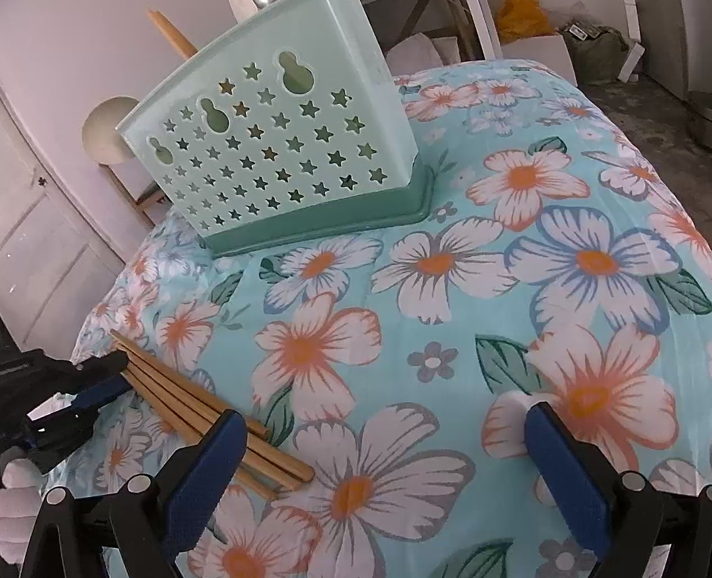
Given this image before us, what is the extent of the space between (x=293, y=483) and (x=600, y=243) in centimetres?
15.6

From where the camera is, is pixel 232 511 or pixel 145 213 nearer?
pixel 232 511

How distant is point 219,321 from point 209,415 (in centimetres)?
6.7

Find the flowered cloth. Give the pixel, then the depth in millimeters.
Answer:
(499, 293), 129 millimeters

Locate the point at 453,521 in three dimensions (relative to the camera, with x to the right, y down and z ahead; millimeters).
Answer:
(28, 69, 83)

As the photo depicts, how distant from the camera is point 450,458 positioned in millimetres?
98

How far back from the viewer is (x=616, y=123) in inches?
38.61

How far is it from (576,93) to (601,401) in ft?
0.940

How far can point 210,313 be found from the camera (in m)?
0.209

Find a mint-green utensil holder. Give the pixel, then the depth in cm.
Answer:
(286, 135), 17.3 cm

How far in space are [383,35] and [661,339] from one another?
2.096 metres

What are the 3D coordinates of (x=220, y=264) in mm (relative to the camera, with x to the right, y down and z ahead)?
(-103, -20, 249)

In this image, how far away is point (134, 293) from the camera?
0.934ft

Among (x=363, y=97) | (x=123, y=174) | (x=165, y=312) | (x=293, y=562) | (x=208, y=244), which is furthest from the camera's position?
(x=123, y=174)

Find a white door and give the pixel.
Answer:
(11,197)

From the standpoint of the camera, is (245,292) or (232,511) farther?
(245,292)

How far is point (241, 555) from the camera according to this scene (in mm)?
98

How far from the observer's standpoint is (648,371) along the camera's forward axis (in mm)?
82

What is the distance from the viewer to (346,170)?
184 mm

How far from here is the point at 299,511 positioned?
104 mm
